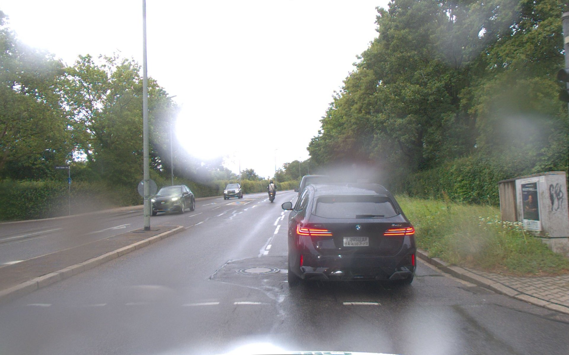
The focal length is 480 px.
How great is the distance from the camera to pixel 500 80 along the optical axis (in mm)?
19446

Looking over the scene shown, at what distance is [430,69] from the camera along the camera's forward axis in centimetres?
2474

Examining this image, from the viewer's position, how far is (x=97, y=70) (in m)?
41.9

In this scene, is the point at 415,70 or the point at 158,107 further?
the point at 158,107

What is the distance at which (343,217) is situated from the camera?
620 cm

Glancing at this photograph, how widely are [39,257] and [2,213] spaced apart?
26909 mm

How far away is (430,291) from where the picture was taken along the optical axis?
239 inches

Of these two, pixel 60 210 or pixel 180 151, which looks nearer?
pixel 60 210

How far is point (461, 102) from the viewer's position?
2327 centimetres

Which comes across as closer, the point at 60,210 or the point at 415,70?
the point at 415,70

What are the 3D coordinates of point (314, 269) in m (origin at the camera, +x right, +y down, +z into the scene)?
(0.33, 1.16, 6.12)

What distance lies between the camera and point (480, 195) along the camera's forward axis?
20.8 meters

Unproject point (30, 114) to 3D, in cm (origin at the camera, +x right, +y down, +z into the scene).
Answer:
(-1760, -394, 3263)

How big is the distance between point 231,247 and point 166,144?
40.9m

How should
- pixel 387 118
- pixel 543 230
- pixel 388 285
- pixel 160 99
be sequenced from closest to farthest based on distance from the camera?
pixel 388 285, pixel 543 230, pixel 387 118, pixel 160 99

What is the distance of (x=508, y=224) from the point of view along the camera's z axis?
10.1 meters

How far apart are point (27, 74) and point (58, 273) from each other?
90.1 feet

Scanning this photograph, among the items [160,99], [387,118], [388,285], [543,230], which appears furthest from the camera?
[160,99]

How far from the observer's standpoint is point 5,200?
32.4 m

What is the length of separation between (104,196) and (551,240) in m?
33.7

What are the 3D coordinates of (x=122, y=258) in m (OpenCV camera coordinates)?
(-3.50, 1.69, 10.05)

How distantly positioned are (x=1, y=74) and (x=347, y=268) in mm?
37215

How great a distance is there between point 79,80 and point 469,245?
131 ft
